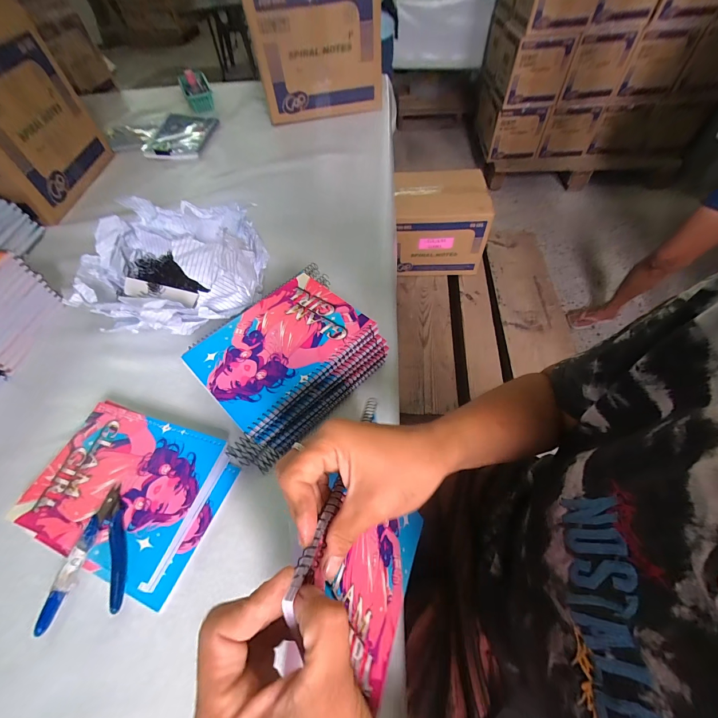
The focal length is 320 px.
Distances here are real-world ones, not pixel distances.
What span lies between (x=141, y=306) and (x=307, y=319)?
23.9 centimetres

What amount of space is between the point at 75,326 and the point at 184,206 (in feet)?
0.903

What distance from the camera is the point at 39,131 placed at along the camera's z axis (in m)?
0.714

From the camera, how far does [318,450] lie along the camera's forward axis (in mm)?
196

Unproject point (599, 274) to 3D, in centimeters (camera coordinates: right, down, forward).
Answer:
(118.5, -41.6, 159.4)

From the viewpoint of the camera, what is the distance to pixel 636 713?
0.175 metres

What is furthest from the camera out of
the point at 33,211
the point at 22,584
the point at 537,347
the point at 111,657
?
the point at 537,347

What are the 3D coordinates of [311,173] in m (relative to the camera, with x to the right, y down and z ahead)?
(-0.127, -0.498, 0.868)

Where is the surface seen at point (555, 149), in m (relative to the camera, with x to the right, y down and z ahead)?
(1.129, -1.205, 1.864)

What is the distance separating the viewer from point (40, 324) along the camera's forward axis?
548 millimetres

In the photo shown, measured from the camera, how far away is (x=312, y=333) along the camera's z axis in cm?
40.1

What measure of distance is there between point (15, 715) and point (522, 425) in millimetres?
507

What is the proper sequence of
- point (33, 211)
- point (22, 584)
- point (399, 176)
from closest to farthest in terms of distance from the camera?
point (22, 584), point (33, 211), point (399, 176)

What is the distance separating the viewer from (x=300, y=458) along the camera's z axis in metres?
0.195

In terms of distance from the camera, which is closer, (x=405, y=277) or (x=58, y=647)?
(x=58, y=647)

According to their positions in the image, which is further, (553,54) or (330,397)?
(553,54)

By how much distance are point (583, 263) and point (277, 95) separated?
1572 mm

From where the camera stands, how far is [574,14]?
1.541 metres

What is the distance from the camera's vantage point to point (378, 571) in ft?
0.908

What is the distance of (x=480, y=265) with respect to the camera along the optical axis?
139.1 cm

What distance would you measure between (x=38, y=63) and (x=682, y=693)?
1304 millimetres

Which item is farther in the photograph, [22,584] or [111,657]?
[22,584]

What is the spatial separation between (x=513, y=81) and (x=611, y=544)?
2093 mm
